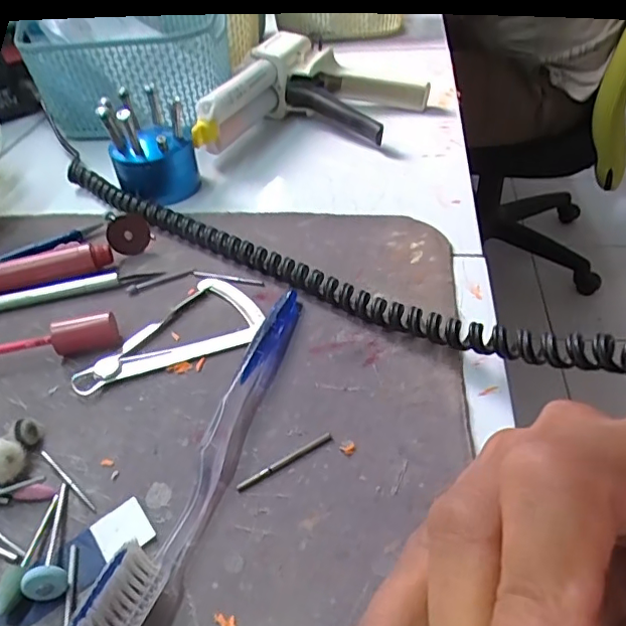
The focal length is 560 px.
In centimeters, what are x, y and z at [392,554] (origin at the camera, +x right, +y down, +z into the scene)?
(2.8, 8.6, 19.9)

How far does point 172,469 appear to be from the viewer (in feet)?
0.760

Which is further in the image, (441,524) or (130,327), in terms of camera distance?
(130,327)

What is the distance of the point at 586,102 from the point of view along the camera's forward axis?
42.47 inches

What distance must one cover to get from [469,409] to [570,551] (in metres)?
0.153

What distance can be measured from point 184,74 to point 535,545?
0.447 meters

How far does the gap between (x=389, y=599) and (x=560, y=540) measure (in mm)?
39

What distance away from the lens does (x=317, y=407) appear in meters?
0.251

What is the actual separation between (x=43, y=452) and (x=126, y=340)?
7.2cm

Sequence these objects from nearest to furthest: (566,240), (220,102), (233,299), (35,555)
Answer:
(35,555), (233,299), (220,102), (566,240)

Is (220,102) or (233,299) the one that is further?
(220,102)

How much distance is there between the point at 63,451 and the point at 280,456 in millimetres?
95

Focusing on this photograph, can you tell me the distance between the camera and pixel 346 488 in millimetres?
220

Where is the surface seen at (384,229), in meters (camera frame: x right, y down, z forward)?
(0.045, -0.052, 0.347)

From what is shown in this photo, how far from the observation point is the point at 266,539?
0.676ft

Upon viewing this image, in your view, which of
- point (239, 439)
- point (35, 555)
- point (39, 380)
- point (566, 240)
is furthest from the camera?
point (566, 240)

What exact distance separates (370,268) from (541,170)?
0.982 m

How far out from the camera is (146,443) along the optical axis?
243 millimetres

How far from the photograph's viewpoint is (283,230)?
35.9cm

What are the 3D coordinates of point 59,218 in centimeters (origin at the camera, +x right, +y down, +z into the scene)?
(-17.9, -6.7, 39.5)

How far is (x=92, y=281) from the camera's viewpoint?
323mm

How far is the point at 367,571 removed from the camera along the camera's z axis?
0.195 metres

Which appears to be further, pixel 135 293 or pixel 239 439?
pixel 135 293
